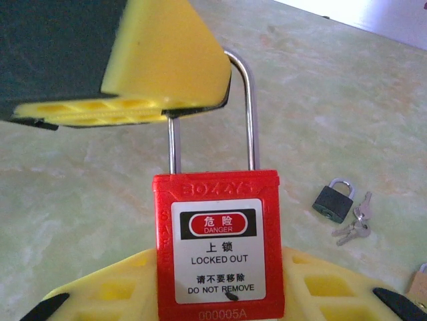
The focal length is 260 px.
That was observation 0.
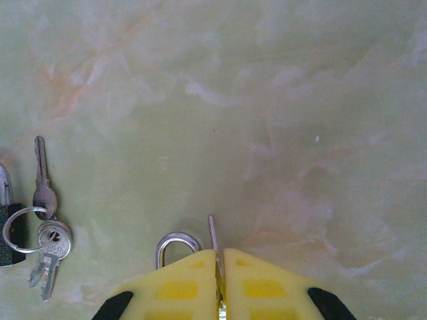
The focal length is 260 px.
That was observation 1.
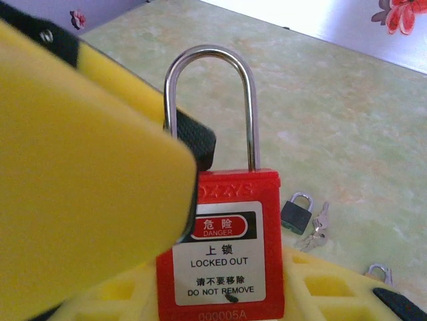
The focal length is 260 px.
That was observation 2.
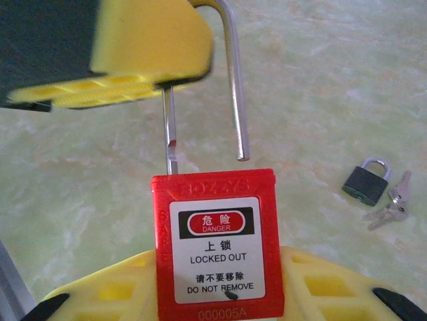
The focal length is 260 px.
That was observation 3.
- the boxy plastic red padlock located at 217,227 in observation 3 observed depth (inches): 3.1
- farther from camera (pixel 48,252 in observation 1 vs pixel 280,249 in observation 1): pixel 48,252 in observation 1
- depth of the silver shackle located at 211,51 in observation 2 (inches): 3.3
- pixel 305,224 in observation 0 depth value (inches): 10.2
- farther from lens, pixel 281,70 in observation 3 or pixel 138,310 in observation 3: pixel 281,70 in observation 3
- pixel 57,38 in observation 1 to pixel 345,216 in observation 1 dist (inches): 5.8
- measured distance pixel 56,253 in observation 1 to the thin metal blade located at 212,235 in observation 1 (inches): 3.1
